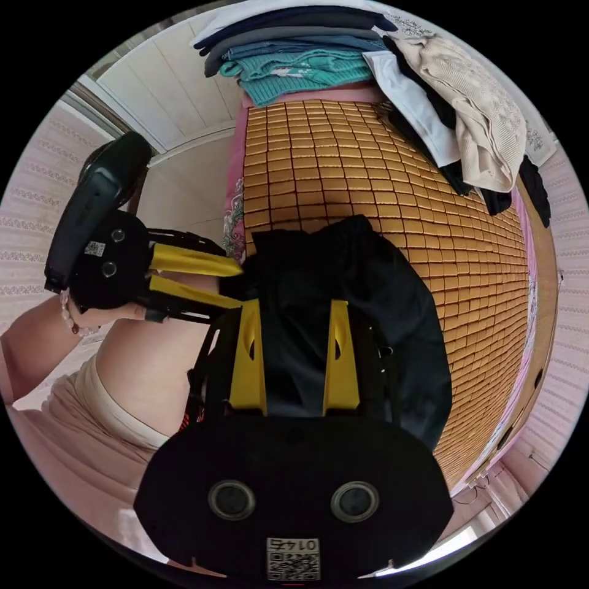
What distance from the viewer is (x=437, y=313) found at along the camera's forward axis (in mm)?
268

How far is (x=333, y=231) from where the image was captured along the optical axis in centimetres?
26.2

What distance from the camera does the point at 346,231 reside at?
259 millimetres
